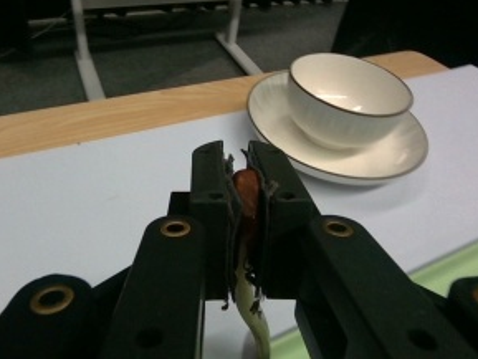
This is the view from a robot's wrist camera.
10 in of clearance, enough for the white bowl?
1) No
2) Yes

2) Yes

